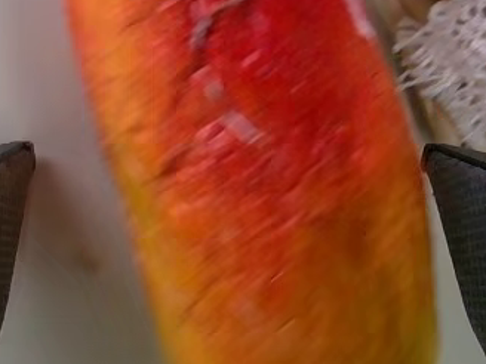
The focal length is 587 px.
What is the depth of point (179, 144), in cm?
7.6
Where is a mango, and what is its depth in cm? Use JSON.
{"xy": [251, 137], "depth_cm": 7.5}
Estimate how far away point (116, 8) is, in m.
0.08
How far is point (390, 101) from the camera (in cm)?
8.8
